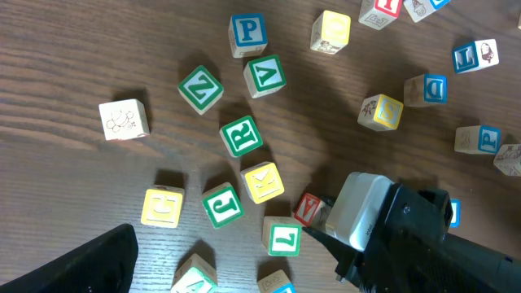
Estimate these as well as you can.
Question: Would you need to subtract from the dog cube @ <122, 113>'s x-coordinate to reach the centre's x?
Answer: no

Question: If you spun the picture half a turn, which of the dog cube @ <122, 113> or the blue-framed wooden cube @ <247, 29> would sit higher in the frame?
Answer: the dog cube

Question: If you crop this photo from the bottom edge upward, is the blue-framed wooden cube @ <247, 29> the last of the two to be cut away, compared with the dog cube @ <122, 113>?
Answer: yes

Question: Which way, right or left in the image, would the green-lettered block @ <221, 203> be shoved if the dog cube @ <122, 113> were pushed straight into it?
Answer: right

